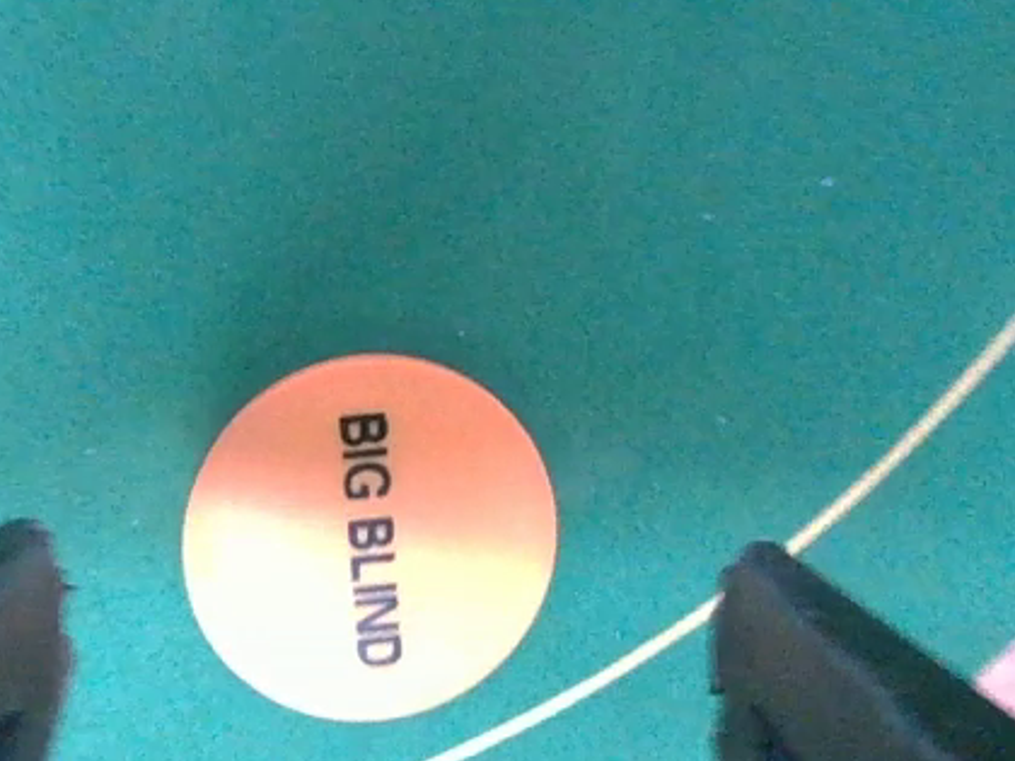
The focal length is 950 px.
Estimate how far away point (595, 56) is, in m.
0.122
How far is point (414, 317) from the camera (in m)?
0.123
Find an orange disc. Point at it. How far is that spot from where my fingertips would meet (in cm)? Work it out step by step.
Where the fingertips would meet: at (398, 587), depth ≈ 9.5 cm
Orange disc: at (373, 520), depth ≈ 12.2 cm
Ahead = object depth - fingertip depth = 12.2 - 9.5 = 2.7 cm
Right of the fingertips ≈ -0.3 cm
Down from the fingertips ≈ 0.1 cm
Straight-line distance = √(ahead² + right² + down²) = √(2.7² + (-0.3)² + 0.1²) = 2.7 cm
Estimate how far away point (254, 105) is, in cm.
11.8
